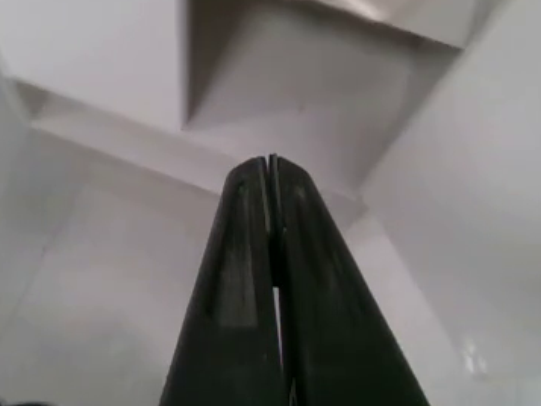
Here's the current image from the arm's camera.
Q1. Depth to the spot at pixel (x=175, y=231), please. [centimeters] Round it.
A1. 80 centimeters.

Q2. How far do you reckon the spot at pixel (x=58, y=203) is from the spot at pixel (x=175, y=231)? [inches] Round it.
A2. 8 inches.

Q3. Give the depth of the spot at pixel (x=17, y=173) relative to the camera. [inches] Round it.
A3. 32 inches.

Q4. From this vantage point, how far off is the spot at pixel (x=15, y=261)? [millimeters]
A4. 762 millimeters.

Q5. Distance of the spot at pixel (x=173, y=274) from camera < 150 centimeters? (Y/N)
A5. Y.

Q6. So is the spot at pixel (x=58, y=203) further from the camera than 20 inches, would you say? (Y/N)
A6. Y.

